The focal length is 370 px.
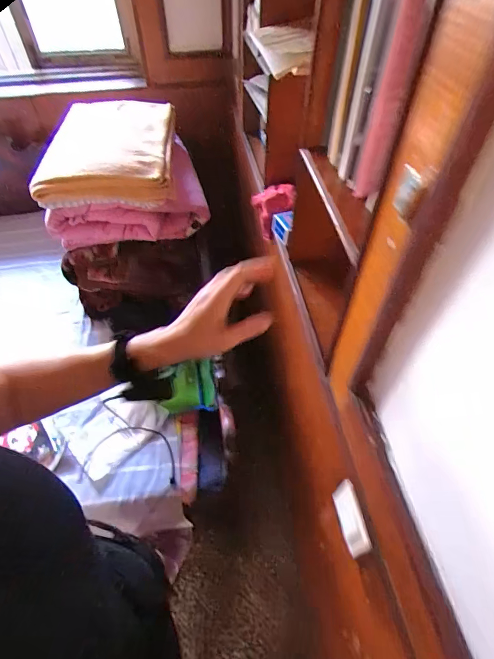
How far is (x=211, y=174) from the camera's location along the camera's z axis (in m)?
1.517

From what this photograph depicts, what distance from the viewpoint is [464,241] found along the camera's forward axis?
1.059ft

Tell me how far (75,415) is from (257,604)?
88.6 cm

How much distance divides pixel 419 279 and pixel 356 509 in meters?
0.369

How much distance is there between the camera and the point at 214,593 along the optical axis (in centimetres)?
130.1

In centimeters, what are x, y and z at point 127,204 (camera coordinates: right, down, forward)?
(-33.9, -35.3, 105.9)

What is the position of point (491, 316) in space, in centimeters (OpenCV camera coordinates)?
(28.0, -1.5, 42.9)

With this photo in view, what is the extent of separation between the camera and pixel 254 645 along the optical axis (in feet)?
3.993

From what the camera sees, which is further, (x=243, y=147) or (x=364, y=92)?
(x=243, y=147)

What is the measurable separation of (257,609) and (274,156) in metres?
1.502

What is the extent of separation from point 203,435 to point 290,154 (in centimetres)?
88.4

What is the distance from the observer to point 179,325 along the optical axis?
1.530ft

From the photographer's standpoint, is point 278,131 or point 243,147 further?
point 243,147

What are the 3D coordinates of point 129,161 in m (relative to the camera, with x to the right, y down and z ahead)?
(-0.323, -0.462, 1.027)

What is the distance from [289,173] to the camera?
1.245 metres

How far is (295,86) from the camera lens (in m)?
0.882

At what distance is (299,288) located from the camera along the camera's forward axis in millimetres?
806

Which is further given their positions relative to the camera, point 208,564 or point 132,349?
point 208,564

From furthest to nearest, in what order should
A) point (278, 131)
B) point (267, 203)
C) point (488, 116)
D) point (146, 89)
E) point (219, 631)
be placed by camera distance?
point (146, 89) > point (219, 631) > point (278, 131) > point (267, 203) > point (488, 116)

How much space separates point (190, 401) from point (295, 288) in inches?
18.83

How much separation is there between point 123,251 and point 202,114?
56.2 cm

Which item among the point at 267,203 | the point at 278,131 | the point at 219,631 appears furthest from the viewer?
the point at 219,631

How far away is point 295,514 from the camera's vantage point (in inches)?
38.32
